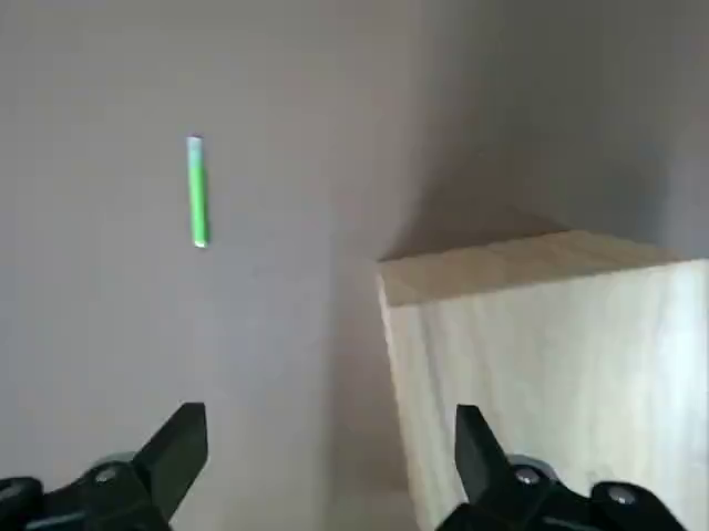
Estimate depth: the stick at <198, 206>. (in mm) 533 millimetres
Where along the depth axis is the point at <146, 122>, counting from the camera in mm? 514 millimetres
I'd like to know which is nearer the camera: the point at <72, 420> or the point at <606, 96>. The point at <606, 96>
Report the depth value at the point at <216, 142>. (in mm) 518 millimetres
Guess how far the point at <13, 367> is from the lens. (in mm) 573 millimetres
